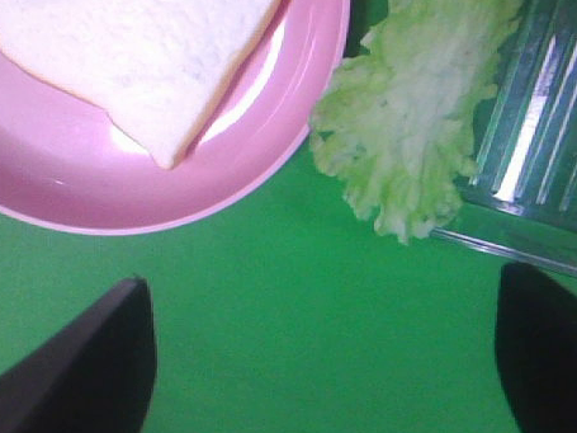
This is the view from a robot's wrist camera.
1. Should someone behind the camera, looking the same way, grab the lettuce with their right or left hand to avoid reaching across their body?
Right.
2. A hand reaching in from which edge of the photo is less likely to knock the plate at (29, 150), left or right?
Right.
